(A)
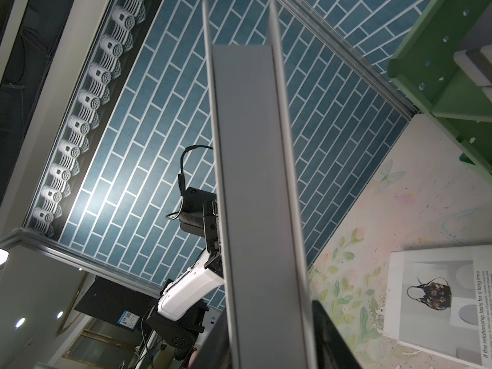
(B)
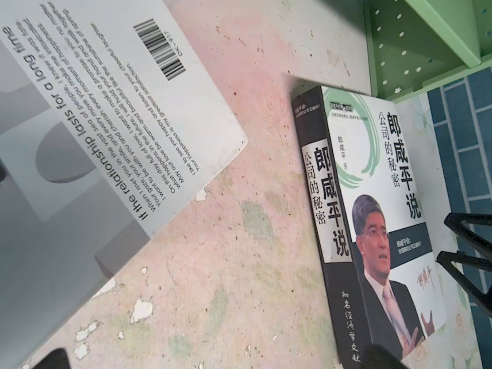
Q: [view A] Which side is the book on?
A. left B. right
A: B
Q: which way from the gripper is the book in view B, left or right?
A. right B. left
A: B
